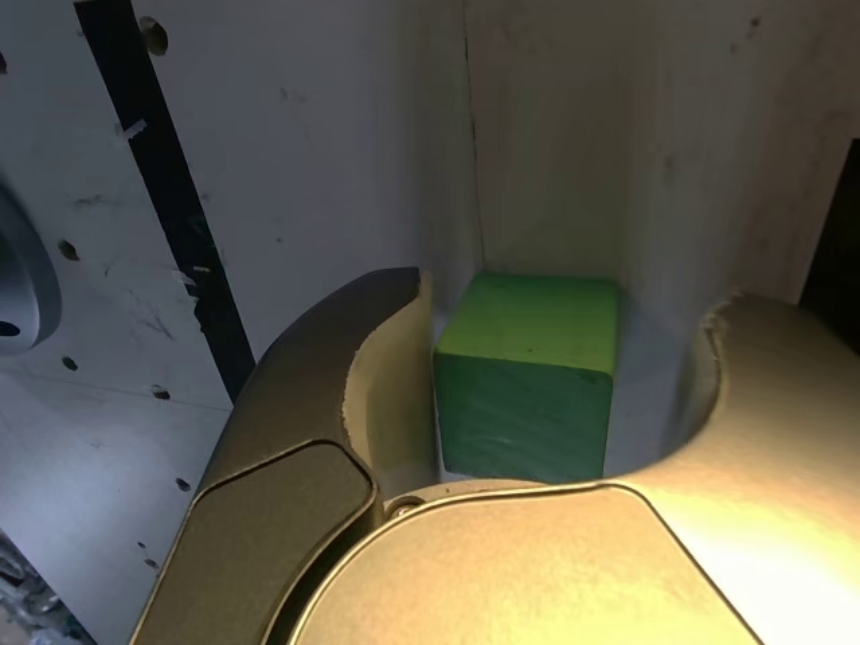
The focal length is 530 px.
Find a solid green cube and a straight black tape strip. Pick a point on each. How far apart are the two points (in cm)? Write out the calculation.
Solid green cube: at (524, 362), depth ≈ 11.2 cm
Straight black tape strip: at (109, 23), depth ≈ 14.4 cm
Difference in the image plane ≈ 14.2 cm
Depth difference = 14.4 - 11.2 = 3.2 cm
Total distance = √(difference in the image plane² + depth difference²) = √(14.2² + 3.2²) = 14.6 cm
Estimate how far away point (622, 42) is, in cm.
10.9
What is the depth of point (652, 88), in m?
0.111
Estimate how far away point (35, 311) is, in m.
0.211
